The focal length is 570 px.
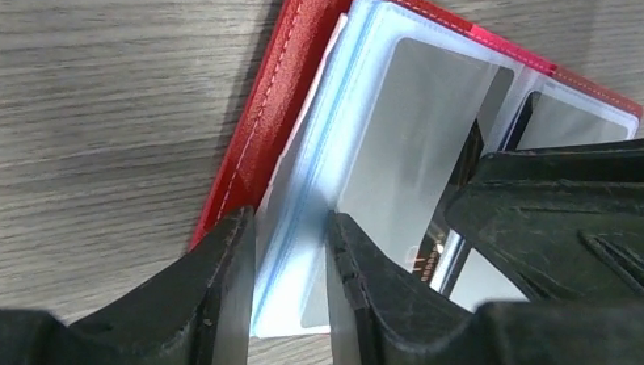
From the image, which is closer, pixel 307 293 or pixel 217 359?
pixel 217 359

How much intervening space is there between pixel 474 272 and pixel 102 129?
13.3 centimetres

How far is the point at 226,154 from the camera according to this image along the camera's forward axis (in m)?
0.143

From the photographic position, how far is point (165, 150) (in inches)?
5.33

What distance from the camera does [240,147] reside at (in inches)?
5.64

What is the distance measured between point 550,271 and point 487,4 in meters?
0.077

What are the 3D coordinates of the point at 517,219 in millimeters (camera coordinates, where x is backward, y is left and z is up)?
(-151, -51, -10)

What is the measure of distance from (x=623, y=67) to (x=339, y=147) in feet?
0.410

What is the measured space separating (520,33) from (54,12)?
0.134 m

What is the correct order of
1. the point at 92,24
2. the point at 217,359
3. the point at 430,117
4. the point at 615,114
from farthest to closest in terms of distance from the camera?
1. the point at 615,114
2. the point at 430,117
3. the point at 92,24
4. the point at 217,359

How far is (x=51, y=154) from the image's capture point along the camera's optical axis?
122mm

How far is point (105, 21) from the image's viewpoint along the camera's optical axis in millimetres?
116

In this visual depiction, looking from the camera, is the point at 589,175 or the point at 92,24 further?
the point at 589,175

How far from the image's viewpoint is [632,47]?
208 millimetres

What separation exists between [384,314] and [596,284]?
0.092m

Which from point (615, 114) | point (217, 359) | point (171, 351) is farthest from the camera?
point (615, 114)

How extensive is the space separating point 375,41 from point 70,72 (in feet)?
0.241

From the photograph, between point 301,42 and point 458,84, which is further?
point 458,84

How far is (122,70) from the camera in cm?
12.2

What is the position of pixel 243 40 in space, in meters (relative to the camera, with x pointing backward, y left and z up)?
(-0.133, 0.019, 0.034)

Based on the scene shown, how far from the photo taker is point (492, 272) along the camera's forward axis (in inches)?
8.00

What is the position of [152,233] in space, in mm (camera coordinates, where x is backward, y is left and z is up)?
(-143, 43, -13)

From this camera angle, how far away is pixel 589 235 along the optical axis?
0.467ft
